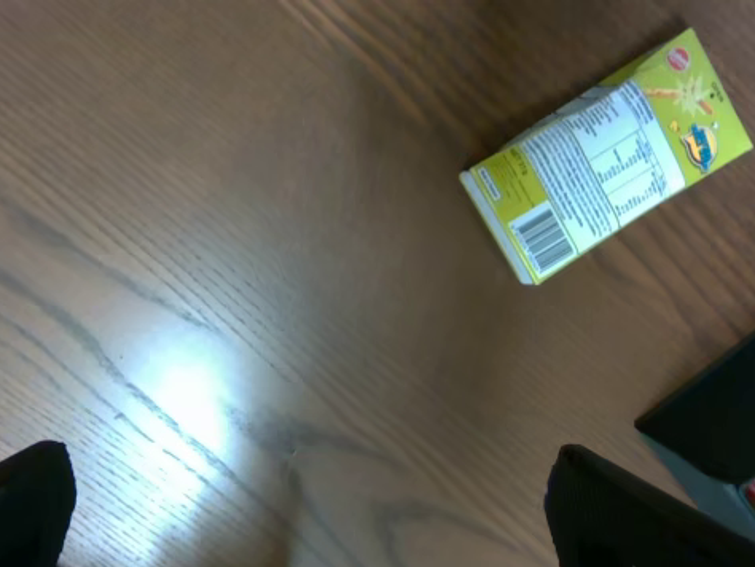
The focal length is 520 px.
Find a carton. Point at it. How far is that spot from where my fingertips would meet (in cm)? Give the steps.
Where the fingertips would meet: at (300, 471), depth ≈ 9.5 cm
Carton: at (609, 152), depth ≈ 28.8 cm
Ahead = object depth - fingertip depth = 28.8 - 9.5 = 19.3 cm
Right of the fingertips ≈ 17.1 cm
Down from the fingertips ≈ -11.0 cm
Straight-line distance = √(ahead² + right² + down²) = √(19.3² + 17.1² + (-11.0)²) = 28.0 cm
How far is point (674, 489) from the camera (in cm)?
34.9
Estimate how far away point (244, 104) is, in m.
0.317
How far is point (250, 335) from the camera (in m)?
0.335
